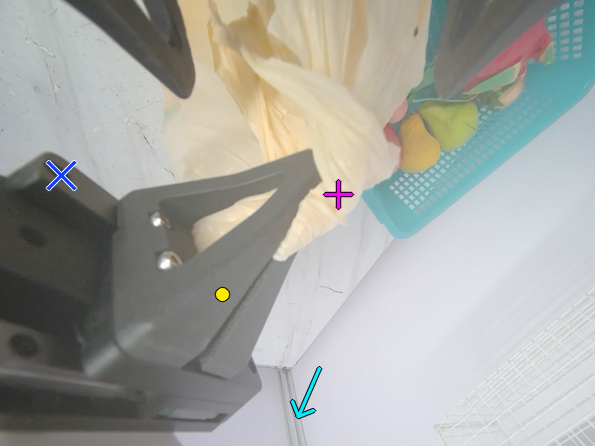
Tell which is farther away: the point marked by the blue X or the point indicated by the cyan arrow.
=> Farther: the point indicated by the cyan arrow
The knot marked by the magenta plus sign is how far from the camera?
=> It's 8.4 centimeters away.
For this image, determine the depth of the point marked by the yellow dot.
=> About 7.5 centimeters from the camera.
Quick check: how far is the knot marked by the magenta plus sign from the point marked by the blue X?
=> That's roughly 9.0 centimeters.
